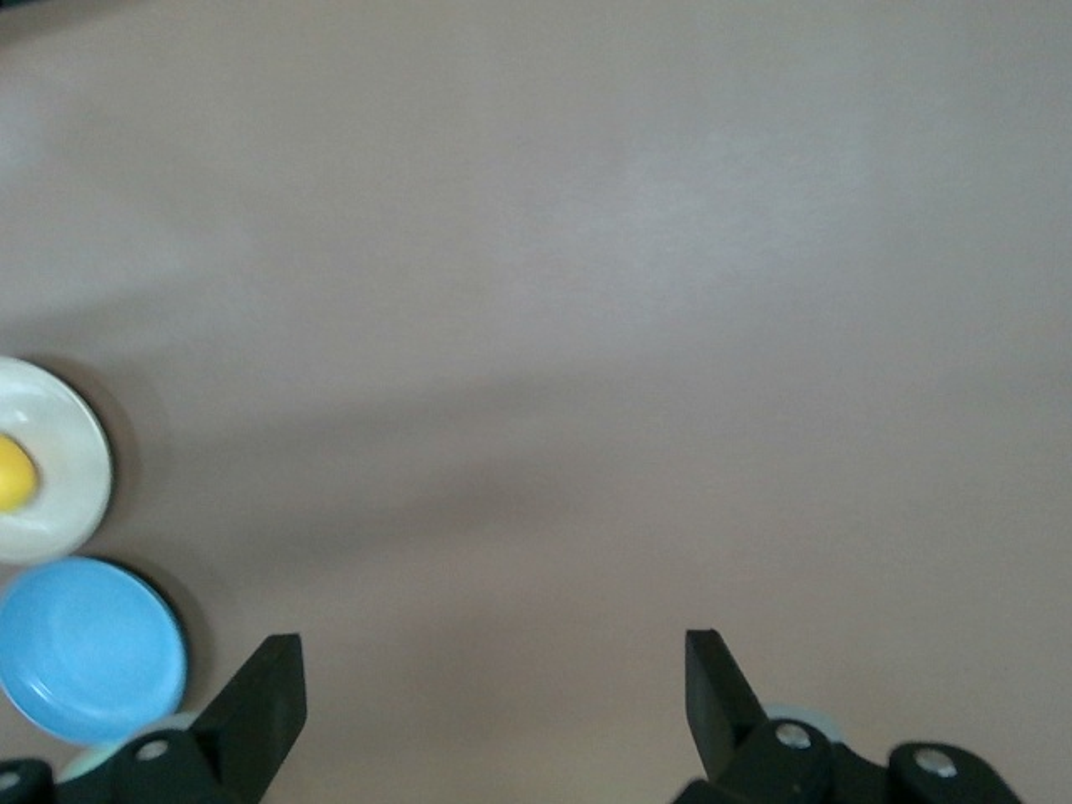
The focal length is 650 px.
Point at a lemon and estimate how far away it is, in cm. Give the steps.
Position in the image: (12, 474)
Edges: (20, 446), (20, 508)
Size in pixels = 508 - 446 = 62 px
True size: about 5.9 cm
Distance = focal length * true size / size in pixels = 650 * 5.9 / 62 = 61.9 cm
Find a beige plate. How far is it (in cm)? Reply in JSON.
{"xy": [59, 446], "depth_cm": 62.0}
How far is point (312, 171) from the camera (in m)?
0.57
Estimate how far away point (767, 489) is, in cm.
57.7
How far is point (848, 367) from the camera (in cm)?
55.4
